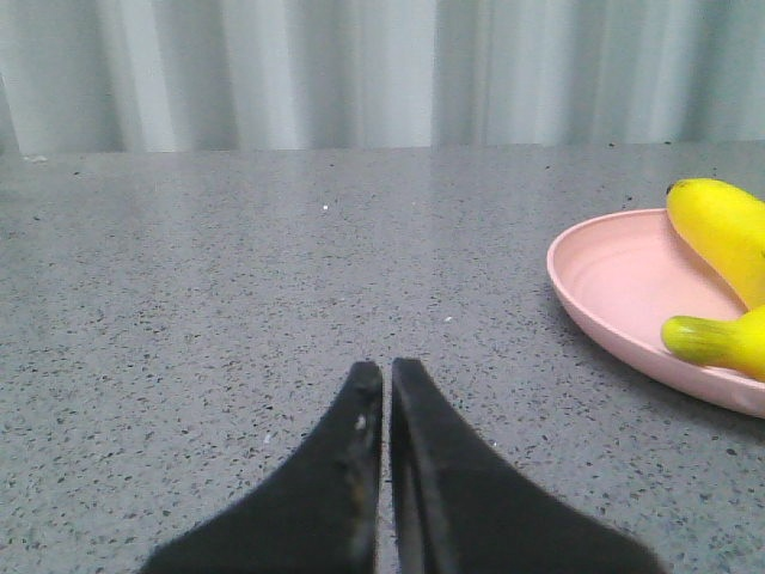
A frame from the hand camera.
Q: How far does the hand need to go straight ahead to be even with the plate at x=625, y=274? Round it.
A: Approximately 23 centimeters
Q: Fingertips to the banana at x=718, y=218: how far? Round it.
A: Approximately 28 centimeters
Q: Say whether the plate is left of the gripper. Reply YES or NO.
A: NO
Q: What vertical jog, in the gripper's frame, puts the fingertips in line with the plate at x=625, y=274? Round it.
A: Down 6 centimeters
